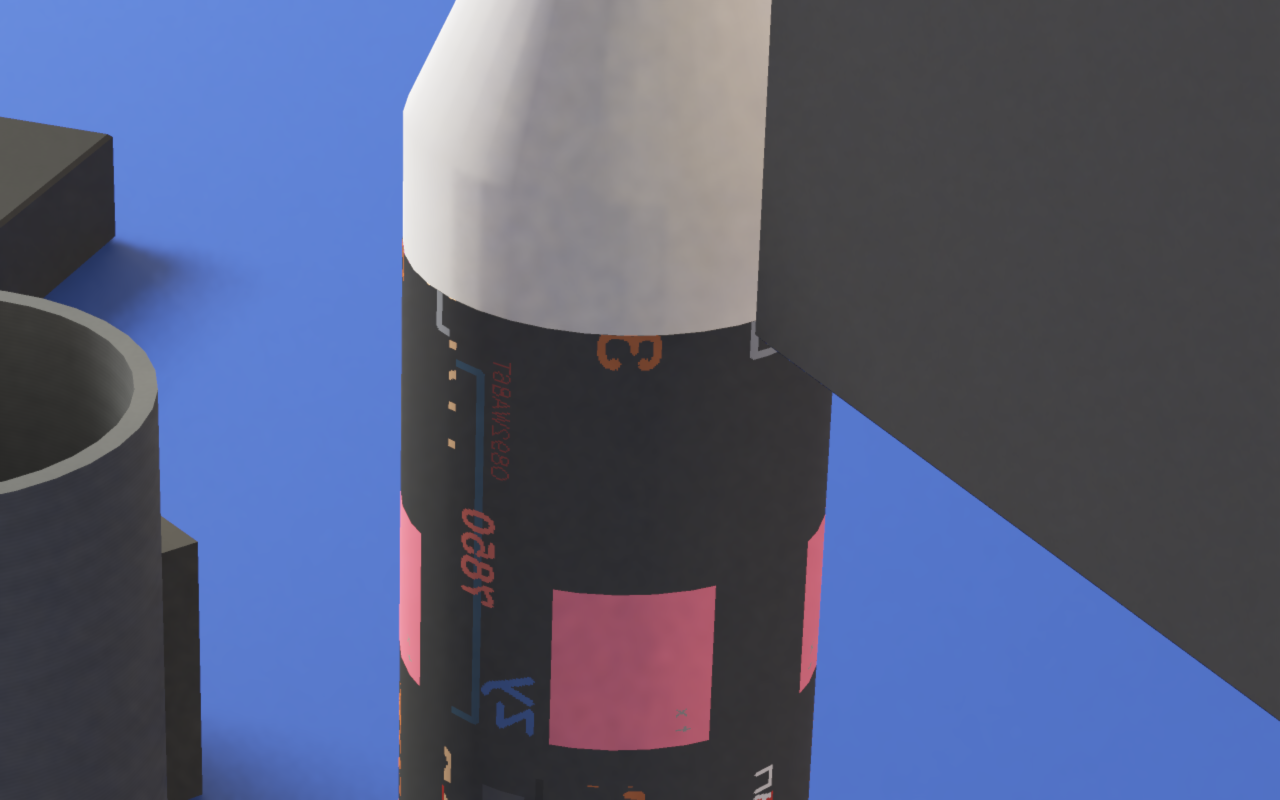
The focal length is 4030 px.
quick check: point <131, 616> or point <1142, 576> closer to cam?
Point <1142, 576>
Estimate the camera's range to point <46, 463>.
0.548 meters
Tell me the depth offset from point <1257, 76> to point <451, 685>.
0.146 meters
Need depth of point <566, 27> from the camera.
0.511 meters
